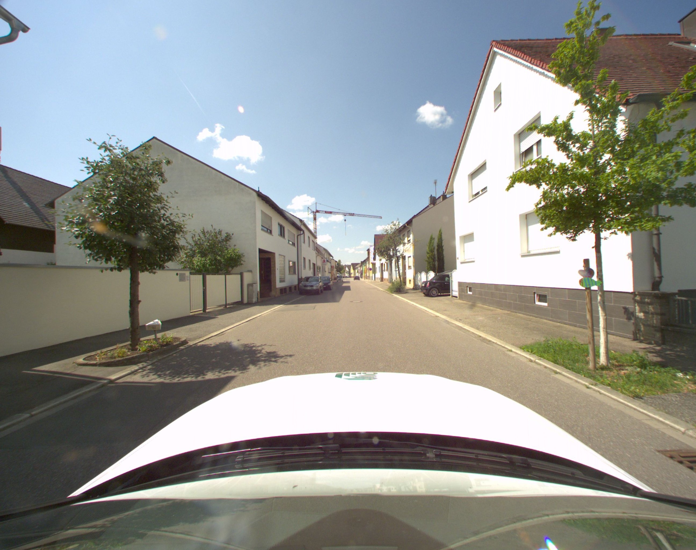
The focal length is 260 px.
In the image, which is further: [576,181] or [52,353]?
[52,353]

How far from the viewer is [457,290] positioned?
15.0 m

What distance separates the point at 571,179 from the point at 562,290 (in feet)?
14.1

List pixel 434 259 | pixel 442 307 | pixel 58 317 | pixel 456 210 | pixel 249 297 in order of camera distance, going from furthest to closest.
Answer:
pixel 434 259 → pixel 249 297 → pixel 456 210 → pixel 442 307 → pixel 58 317

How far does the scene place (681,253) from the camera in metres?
5.32

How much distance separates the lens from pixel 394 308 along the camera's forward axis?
11.8m

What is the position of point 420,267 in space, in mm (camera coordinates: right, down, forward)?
(6646, -613, 25596)

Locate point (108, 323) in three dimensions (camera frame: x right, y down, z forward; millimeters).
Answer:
(-6649, 1349, 7082)

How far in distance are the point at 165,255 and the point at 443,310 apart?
9425 mm

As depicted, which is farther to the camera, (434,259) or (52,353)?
(434,259)

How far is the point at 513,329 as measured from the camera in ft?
22.4

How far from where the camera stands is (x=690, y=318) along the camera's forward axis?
4692 mm

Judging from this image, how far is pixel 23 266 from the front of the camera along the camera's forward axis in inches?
208

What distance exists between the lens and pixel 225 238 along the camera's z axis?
15472 mm

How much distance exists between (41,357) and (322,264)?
143 feet

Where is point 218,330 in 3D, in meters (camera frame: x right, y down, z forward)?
(-4.02, 1.67, 7.80)

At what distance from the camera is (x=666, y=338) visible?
483 cm

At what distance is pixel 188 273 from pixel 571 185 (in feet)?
38.9

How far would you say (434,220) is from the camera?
25.5 m

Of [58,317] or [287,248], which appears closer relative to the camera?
[58,317]

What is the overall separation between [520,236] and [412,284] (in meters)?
17.9

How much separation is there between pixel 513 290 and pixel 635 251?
3.95m

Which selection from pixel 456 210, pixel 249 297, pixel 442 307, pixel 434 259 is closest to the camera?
pixel 442 307
